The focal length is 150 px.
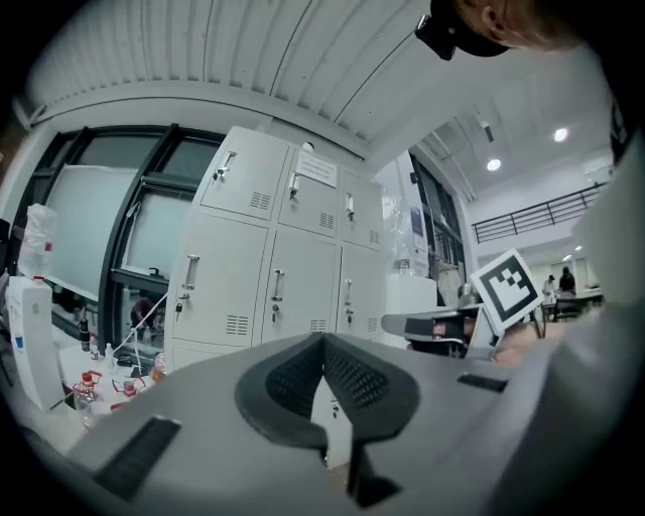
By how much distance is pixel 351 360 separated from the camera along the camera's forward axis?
76 mm

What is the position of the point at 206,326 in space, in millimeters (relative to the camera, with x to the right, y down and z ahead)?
(-362, 213, 390)

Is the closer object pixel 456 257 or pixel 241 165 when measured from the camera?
pixel 241 165

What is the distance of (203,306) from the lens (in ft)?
1.302

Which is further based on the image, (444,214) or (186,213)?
(444,214)

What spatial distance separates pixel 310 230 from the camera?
24.35 inches

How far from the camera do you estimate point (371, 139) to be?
150.8cm

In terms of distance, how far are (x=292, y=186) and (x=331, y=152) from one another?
1158 millimetres

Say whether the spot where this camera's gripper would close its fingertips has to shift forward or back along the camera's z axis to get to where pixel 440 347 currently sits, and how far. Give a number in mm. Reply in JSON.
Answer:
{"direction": "forward", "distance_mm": 54}

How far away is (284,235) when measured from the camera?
1.845 ft

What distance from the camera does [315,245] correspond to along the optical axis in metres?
0.617

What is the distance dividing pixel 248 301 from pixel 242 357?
45.5cm

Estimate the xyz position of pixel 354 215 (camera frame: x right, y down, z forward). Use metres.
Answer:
(0.169, -0.221, 0.748)

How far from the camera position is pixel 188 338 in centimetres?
35.6

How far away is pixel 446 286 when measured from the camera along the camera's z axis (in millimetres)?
2073

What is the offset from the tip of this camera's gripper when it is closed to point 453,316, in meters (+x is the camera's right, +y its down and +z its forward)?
(0.138, 0.011, 0.021)

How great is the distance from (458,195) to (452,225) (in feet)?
5.587

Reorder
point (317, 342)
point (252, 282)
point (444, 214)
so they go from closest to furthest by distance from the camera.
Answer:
1. point (317, 342)
2. point (252, 282)
3. point (444, 214)

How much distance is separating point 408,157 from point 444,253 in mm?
2380

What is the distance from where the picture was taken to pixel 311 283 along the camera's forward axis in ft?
1.900

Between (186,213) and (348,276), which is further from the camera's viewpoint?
(186,213)

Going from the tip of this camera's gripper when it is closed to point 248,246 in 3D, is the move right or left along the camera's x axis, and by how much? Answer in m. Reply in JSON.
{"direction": "left", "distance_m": 0.258}

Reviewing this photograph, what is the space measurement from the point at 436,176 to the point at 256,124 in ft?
17.705

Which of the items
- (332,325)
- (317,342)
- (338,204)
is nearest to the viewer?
(317,342)

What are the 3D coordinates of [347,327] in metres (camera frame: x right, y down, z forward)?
(0.112, 0.295, 0.616)

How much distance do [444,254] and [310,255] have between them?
155.96 inches

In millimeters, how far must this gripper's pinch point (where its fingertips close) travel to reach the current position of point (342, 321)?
550
